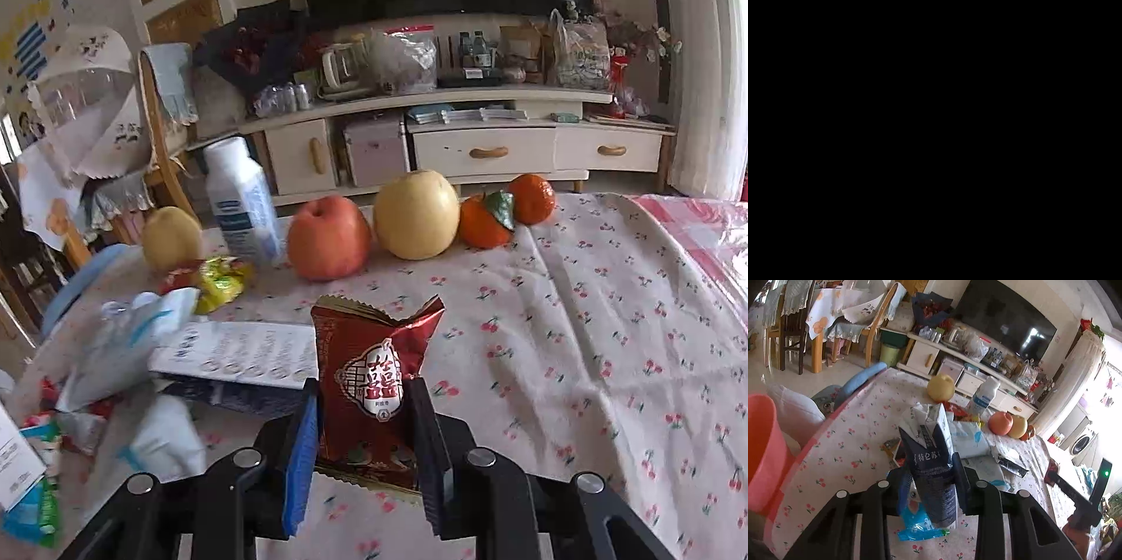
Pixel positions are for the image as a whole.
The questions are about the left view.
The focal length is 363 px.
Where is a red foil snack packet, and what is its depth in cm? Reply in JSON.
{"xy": [370, 385], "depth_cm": 10.6}
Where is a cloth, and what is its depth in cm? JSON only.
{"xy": [603, 379], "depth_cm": 19.3}
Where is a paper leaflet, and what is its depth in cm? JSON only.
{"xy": [243, 356], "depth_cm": 20.4}
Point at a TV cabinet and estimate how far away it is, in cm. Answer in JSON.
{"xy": [485, 145], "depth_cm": 117.7}
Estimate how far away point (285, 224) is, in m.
0.428
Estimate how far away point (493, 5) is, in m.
1.024
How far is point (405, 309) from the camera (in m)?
0.278
